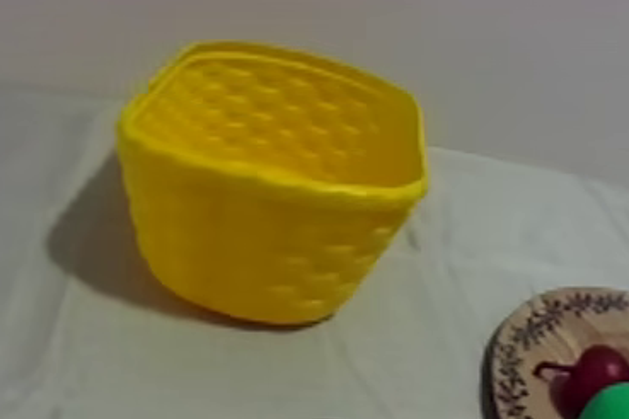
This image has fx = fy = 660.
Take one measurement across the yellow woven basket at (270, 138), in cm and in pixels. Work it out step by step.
Physical size ≈ 17.2 cm
Edge pixels: (117, 133), (397, 226)
Apparent size = √((397 − 117)² + (226 − 133)²) = 295 px
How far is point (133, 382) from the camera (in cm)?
37.1
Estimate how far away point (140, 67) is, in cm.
63.8
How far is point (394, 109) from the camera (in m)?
0.51
